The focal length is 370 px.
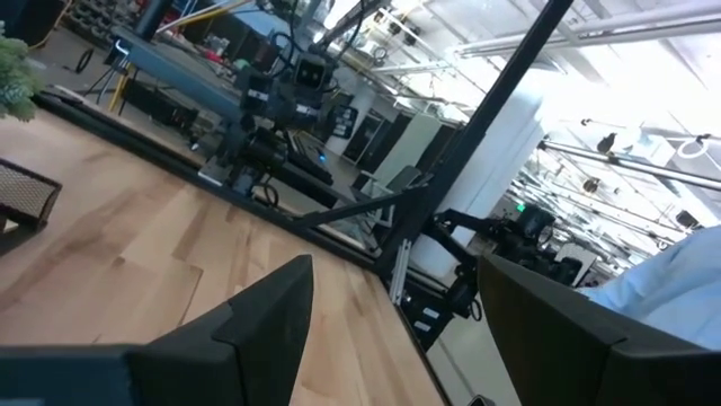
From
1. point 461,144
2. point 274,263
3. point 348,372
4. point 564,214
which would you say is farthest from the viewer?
point 564,214

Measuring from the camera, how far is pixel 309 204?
2.494 ft

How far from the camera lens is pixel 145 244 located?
1.162 feet

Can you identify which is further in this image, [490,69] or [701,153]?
[490,69]

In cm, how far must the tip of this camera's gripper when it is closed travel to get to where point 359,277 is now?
49.3

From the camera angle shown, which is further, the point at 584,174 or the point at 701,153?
the point at 584,174

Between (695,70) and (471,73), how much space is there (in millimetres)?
1967

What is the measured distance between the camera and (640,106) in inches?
137.79

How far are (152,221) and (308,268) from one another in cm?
36.2

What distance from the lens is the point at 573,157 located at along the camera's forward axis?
3.95 m

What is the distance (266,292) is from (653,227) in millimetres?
4671

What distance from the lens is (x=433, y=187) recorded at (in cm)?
71.0

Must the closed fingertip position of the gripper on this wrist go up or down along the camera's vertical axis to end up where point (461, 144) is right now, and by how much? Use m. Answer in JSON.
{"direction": "up", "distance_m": 0.136}

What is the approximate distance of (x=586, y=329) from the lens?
0.06 meters

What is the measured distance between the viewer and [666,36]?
2.63m

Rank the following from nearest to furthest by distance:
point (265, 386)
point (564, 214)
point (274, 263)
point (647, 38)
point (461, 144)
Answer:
point (265, 386), point (274, 263), point (461, 144), point (647, 38), point (564, 214)

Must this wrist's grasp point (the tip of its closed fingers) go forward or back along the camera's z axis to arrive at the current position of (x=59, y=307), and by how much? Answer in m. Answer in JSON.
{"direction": "forward", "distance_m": 0.140}

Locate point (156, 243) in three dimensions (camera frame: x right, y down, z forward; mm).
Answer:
(-208, 37, 363)

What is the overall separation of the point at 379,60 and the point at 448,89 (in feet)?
2.93

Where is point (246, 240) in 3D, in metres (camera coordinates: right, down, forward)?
(-0.153, 0.045, 0.474)

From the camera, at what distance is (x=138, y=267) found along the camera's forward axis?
1.056 feet

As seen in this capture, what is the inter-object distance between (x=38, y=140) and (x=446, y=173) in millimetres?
601

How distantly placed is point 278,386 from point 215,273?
33.2 centimetres

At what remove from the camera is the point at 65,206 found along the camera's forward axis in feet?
1.08

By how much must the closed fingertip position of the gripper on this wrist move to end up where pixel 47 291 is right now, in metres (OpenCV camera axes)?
(-0.233, 0.041, 0.145)

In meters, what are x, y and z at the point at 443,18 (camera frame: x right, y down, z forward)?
(0.928, -2.185, 4.221)

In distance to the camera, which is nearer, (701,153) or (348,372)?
(348,372)
